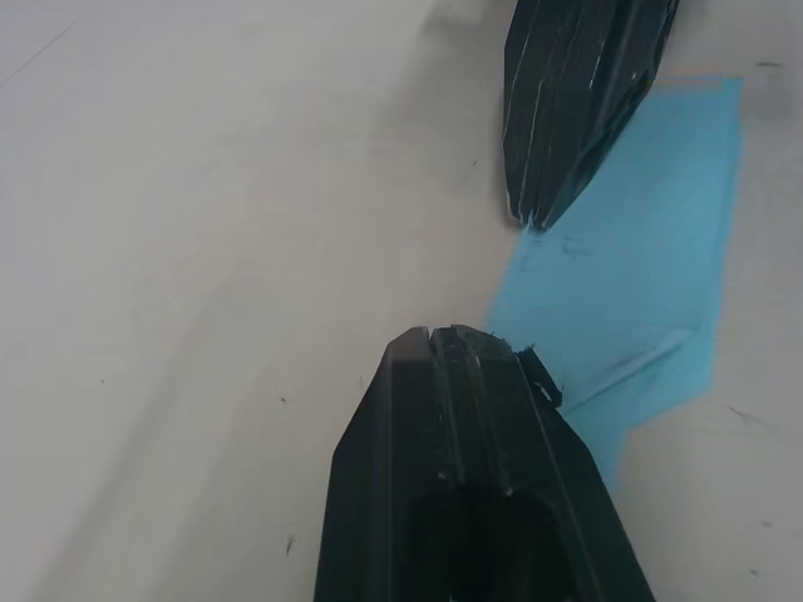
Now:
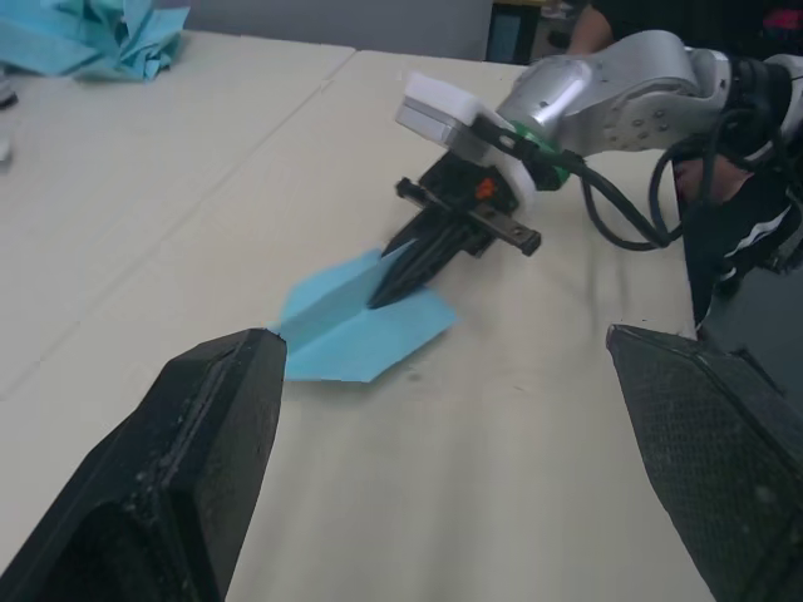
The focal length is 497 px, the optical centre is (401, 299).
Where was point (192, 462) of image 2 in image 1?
on the gripper
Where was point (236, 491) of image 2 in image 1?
on the gripper
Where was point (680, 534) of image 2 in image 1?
on the gripper
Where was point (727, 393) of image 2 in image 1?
on the gripper
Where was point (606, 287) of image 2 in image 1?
out of view
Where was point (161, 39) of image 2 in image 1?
out of view
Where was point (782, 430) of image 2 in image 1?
on the gripper
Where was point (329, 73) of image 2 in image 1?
out of view
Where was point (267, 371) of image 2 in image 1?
on the gripper
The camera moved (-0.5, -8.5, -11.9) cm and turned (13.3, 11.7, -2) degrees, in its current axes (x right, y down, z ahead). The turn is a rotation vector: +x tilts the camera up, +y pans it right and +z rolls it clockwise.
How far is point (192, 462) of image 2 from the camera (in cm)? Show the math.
Match in image 1: it moves with the camera, so can't triangulate
Estimated depth ≈ 5.8 cm
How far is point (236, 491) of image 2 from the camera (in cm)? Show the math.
Match in image 1: it moves with the camera, so can't triangulate
Estimated depth ≈ 6.8 cm
